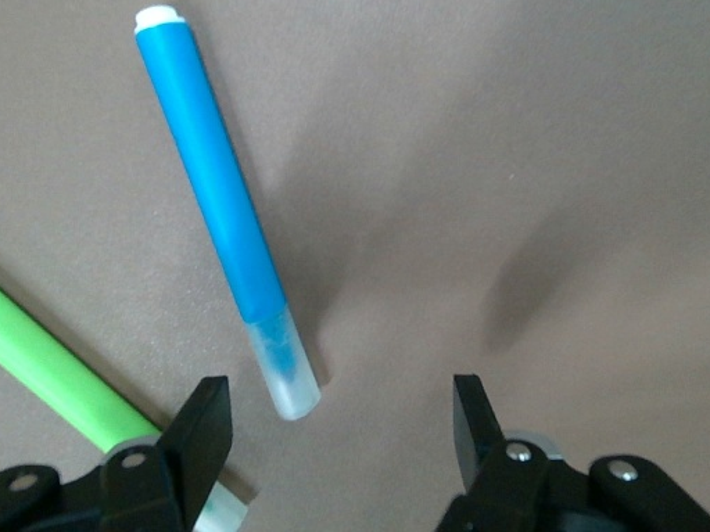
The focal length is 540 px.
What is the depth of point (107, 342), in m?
0.181
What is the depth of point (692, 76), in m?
0.165
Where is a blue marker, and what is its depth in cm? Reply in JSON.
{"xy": [165, 39], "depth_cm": 14.9}
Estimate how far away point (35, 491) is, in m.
0.100
